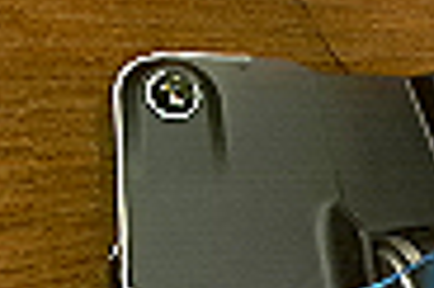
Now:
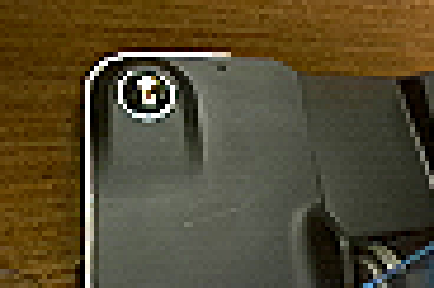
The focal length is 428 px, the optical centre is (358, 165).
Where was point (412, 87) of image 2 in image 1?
[424, 86]
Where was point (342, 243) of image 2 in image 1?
[361, 238]
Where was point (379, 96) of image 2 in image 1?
[392, 96]
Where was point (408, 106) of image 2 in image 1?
[421, 106]
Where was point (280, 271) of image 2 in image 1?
[303, 264]
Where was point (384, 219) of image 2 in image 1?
[400, 215]
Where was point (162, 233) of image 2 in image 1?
[191, 228]
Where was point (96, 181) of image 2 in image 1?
[128, 178]
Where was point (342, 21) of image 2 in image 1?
[355, 22]
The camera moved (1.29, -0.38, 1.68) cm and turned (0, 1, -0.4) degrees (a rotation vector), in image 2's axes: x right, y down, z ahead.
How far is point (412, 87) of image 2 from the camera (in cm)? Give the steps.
In image 1: (424, 86)
Lens distortion: small
Corrected for the turn = (424, 86) rotated by (0, -1, 0.4) degrees = (417, 87)
Disparity in x = 417 - 412 = 5 px, too small to triangulate
Estimated depth ≈ 65.5 cm
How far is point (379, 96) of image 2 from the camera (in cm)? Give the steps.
In image 1: (392, 96)
Lens distortion: small
Corrected for the turn = (392, 96) rotated by (0, -1, 0.4) degrees = (385, 96)
Disparity in x = 385 - 379 = 6 px, too small to triangulate
Estimated depth ≈ 65.6 cm
